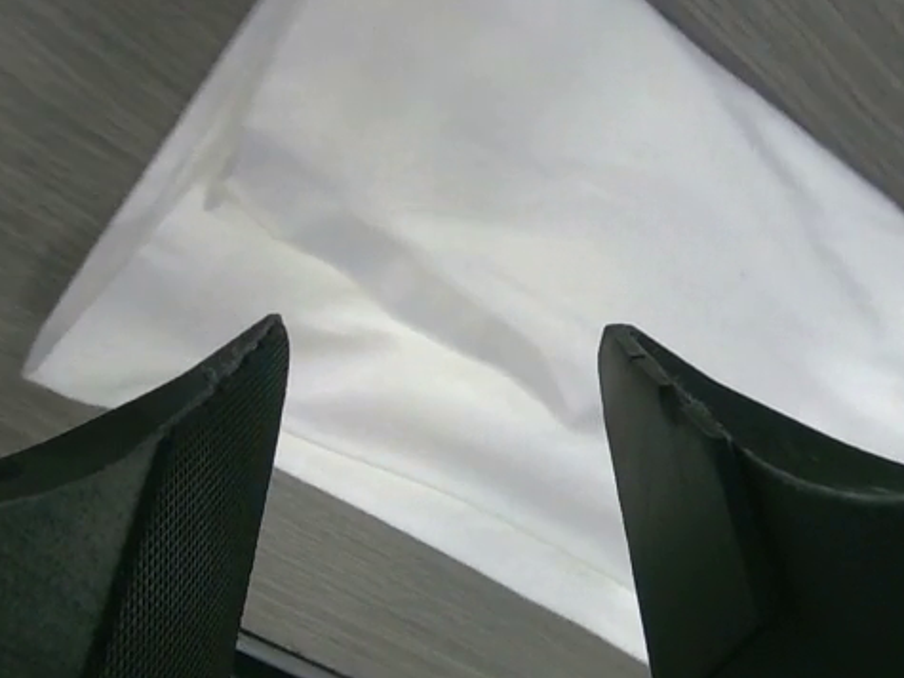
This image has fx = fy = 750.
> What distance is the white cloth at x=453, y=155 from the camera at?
I'd say 23.5 centimetres.
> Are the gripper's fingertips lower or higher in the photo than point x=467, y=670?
In the photo, the gripper's fingertips appear higher than point x=467, y=670.
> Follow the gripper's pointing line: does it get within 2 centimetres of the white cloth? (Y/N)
N
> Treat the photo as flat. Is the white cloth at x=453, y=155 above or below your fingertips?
In the photo, the white cloth at x=453, y=155 is above the fingertips.
